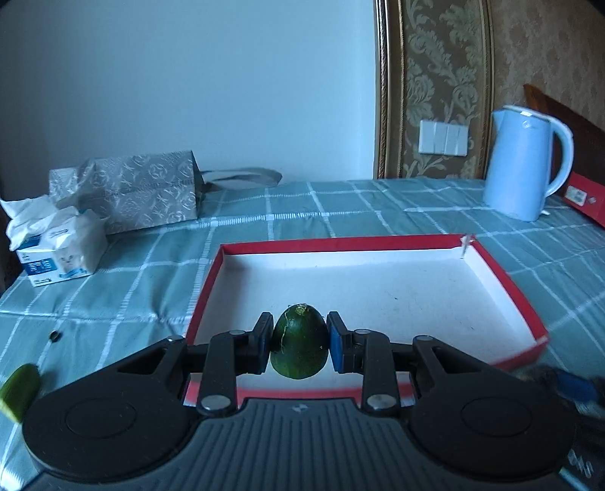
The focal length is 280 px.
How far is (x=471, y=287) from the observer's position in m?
0.286

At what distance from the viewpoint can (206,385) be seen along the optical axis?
66 millimetres

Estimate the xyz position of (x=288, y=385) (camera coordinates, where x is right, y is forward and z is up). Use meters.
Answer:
(-0.008, 0.198, -0.101)

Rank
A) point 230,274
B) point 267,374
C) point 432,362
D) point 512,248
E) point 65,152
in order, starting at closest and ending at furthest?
point 432,362, point 267,374, point 230,274, point 512,248, point 65,152

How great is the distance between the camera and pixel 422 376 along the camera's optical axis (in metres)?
0.075

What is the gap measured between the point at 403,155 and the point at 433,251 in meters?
0.441

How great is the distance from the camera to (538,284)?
11.15 inches

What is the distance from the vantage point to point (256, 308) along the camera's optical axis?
0.906ft

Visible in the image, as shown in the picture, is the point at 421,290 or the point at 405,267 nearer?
the point at 421,290

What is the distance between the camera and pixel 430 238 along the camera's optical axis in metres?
0.328

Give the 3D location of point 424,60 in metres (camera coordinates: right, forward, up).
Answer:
(0.323, 0.552, 0.491)

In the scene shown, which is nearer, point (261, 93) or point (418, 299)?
point (418, 299)

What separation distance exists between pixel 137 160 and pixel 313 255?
32.2 cm

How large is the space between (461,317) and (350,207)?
0.948ft

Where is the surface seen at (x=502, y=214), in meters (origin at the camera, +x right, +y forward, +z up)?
(0.423, 0.474, 0.077)

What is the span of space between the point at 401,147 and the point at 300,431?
73.3 cm

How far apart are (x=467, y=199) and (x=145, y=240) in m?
0.624

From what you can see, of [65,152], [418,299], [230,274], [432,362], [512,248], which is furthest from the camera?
[65,152]

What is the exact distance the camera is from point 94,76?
1.635 ft

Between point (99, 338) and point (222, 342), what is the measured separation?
0.772 ft

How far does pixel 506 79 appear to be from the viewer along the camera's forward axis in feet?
2.062

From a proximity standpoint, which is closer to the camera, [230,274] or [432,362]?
[432,362]

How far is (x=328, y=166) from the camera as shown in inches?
28.86
